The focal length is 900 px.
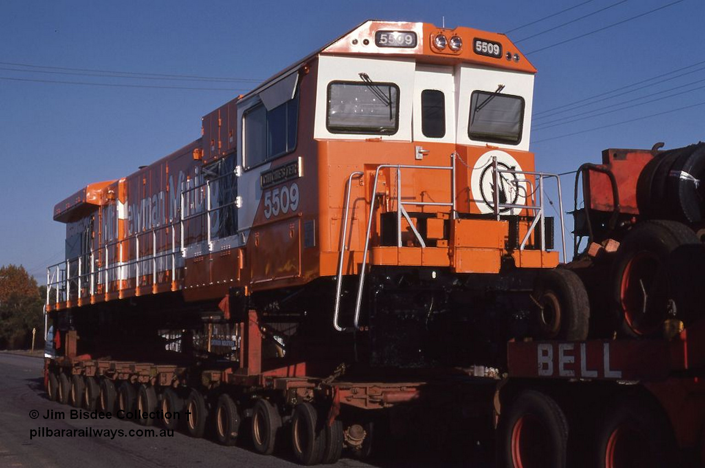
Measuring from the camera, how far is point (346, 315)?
11.4 meters

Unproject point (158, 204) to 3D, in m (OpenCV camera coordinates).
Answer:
(-4.10, -0.62, 19.14)

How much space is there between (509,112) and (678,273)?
6053mm

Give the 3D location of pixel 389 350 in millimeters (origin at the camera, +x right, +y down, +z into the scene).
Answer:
(428, 1340, 10406)

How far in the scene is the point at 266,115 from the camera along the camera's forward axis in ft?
42.3

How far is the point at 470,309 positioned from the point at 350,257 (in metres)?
1.58

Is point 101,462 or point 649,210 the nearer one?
point 649,210

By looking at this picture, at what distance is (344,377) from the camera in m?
12.1

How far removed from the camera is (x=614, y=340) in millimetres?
7367

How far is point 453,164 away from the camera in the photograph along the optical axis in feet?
37.4

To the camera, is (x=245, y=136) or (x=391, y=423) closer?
(x=391, y=423)

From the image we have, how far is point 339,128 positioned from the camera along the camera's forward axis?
1153cm

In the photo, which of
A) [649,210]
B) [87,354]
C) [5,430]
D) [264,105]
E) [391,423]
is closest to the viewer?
[649,210]

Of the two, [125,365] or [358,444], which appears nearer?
[358,444]

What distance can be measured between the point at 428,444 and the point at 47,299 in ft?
52.6

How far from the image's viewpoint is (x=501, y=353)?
11.0 metres

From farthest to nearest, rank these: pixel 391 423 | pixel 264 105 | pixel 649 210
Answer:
pixel 264 105, pixel 391 423, pixel 649 210

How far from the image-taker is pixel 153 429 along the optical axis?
16.6 metres

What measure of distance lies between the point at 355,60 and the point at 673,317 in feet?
19.6

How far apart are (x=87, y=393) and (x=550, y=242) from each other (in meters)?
13.5

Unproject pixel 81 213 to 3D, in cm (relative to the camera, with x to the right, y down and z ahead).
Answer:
(-735, -54, 2450)

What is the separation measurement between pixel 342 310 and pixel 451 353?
1.51m

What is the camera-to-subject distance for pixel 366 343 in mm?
11242
